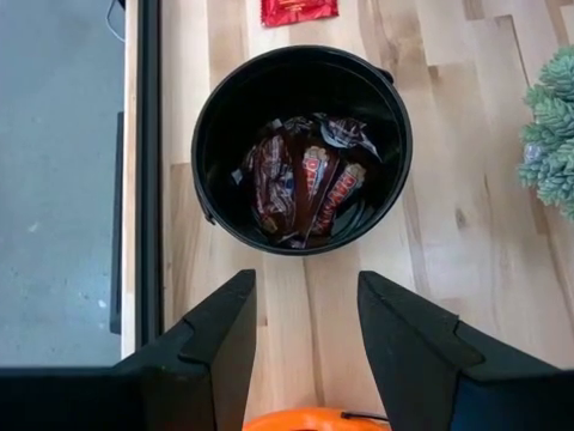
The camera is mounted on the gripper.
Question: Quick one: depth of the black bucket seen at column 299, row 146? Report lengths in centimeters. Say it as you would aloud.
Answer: Thirty-two centimetres.

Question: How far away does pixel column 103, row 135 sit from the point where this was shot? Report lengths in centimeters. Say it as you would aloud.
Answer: One hundred thirty-five centimetres.

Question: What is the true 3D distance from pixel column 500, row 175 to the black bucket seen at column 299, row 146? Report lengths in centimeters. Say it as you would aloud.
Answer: Eighteen centimetres.

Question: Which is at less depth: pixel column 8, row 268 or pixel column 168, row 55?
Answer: Pixel column 168, row 55.

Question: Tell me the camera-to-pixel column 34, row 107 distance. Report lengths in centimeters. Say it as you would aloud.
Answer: One hundred forty-one centimetres.

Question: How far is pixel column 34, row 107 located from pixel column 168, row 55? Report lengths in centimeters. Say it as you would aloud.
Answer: One hundred thirty-one centimetres.

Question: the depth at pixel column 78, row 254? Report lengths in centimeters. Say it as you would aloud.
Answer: One hundred twenty-six centimetres.

